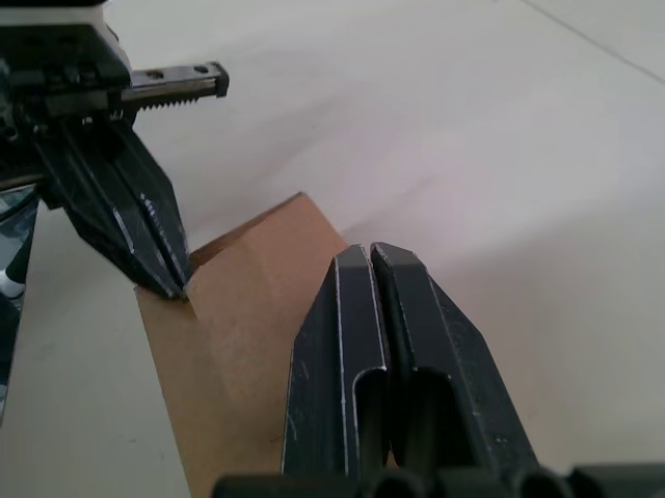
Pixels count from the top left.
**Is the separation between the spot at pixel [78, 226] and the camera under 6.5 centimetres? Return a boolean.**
false

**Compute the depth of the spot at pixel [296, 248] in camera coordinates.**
11.6 centimetres

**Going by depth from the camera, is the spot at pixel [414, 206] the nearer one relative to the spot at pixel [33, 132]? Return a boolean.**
false

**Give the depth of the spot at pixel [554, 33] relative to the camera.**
26.4 centimetres

